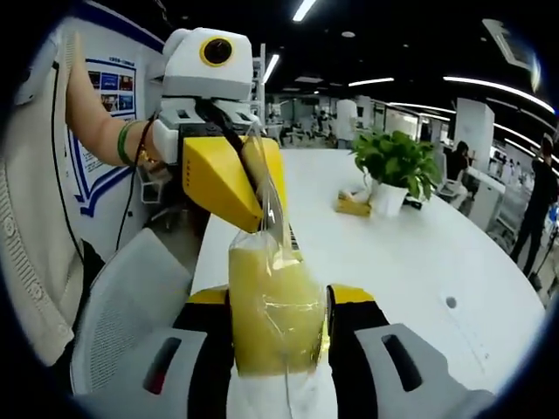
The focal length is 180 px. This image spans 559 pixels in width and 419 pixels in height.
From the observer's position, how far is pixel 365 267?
1.370ft

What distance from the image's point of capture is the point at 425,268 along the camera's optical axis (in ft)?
1.244

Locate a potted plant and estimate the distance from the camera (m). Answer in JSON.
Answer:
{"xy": [393, 166], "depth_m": 0.487}

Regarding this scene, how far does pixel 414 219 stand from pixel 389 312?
47.0 cm

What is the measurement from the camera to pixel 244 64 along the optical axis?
0.402 ft

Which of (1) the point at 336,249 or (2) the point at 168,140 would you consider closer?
(2) the point at 168,140

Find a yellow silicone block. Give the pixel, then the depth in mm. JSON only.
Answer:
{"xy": [272, 326], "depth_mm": 64}

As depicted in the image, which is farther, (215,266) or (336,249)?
(336,249)

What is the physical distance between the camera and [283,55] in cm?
339.6

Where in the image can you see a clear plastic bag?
[266, 209]

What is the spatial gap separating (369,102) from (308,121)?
2167mm

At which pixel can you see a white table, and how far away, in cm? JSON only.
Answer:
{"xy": [410, 253], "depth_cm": 44.1}

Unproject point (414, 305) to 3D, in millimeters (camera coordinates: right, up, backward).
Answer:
(302, -224, -291)

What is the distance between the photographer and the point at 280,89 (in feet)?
16.777

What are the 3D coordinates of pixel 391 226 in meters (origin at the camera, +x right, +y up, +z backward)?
(0.394, -0.071, -0.569)

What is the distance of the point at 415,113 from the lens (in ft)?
13.862

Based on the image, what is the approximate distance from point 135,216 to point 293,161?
1800 millimetres

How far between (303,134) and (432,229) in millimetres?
5296

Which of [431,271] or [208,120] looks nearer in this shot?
[208,120]

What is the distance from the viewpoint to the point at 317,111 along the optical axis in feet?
17.239

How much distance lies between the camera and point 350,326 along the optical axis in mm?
61

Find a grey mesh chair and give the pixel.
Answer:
[121,305]
